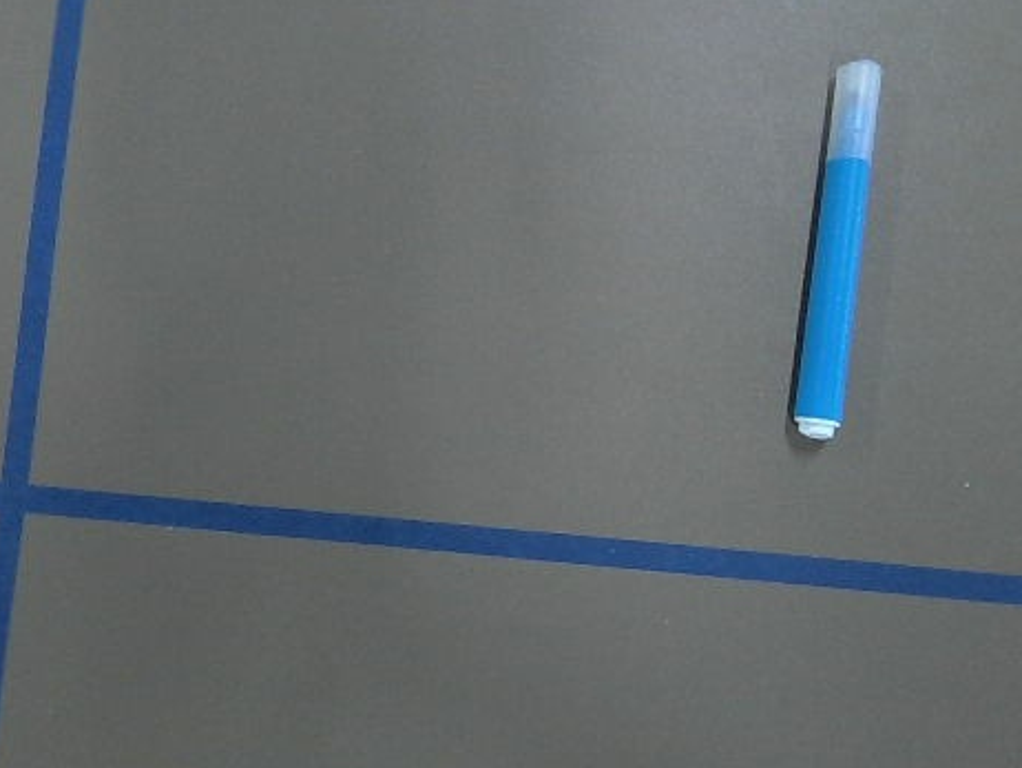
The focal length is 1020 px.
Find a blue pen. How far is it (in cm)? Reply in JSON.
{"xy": [821, 397], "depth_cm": 34.8}
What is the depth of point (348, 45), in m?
0.38
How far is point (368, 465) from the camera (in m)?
0.36
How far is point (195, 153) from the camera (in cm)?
37.4
